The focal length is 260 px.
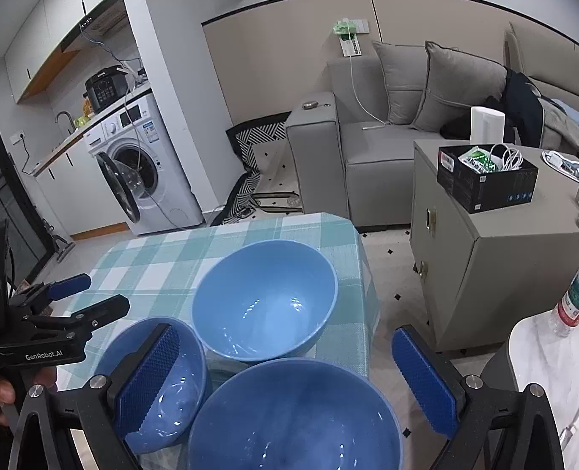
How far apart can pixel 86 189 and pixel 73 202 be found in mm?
319

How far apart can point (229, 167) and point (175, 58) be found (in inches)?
30.62

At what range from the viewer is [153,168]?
1.258 m

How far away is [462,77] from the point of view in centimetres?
71.7

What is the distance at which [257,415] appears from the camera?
7.82 inches

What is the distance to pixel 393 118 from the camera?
1159 mm

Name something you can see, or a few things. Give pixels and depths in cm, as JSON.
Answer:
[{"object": "desk", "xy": [155, 258], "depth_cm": 53.4}]

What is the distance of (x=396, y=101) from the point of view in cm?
109.9

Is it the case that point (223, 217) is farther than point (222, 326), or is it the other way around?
point (223, 217)

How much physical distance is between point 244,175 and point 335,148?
0.962 metres

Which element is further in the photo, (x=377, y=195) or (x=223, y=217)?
(x=223, y=217)

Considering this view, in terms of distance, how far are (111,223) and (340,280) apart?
205.6 centimetres

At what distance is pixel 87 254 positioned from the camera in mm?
1697

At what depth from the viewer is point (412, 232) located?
78.4 cm

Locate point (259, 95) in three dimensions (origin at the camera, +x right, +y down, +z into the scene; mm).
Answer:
(-191, -902, 1488)

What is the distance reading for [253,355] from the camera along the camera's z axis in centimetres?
27.4

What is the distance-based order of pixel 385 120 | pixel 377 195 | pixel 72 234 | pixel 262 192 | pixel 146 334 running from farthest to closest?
1. pixel 72 234
2. pixel 262 192
3. pixel 385 120
4. pixel 377 195
5. pixel 146 334

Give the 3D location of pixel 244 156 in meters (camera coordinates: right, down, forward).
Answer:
(-0.313, -0.555, 1.736)
